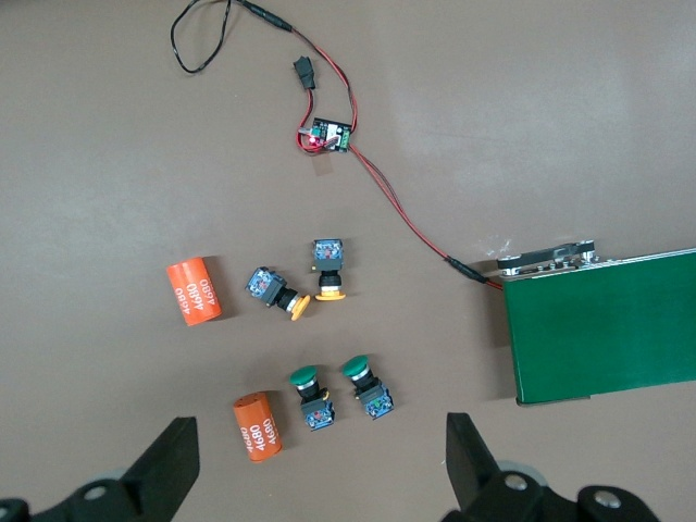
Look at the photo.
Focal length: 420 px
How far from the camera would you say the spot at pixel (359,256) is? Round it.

~55 centimetres

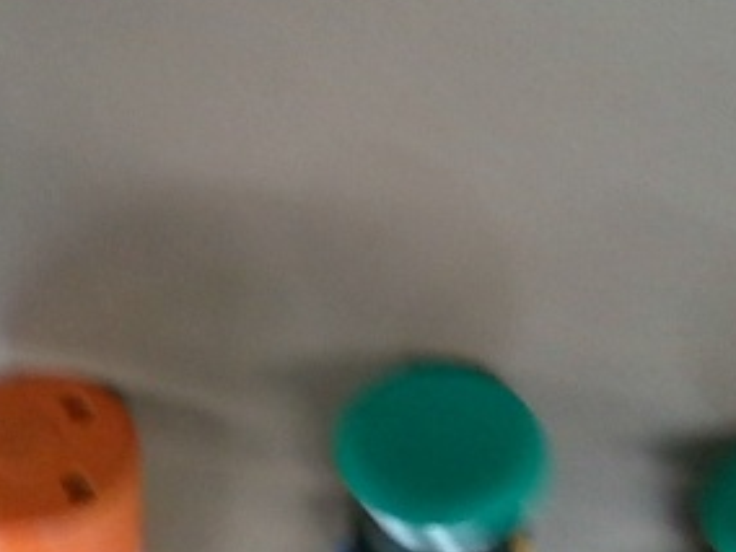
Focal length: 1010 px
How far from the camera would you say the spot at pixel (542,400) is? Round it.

~20 centimetres

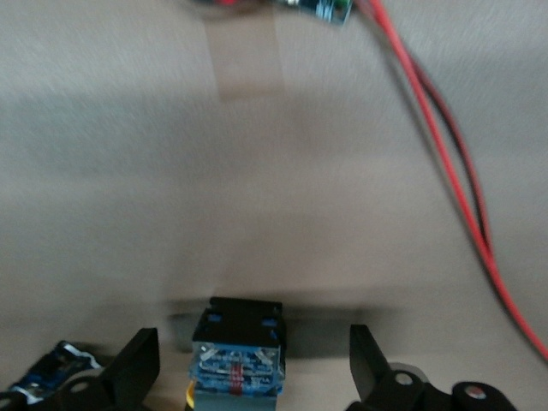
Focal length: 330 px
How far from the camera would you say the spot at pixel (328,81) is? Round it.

~11 centimetres

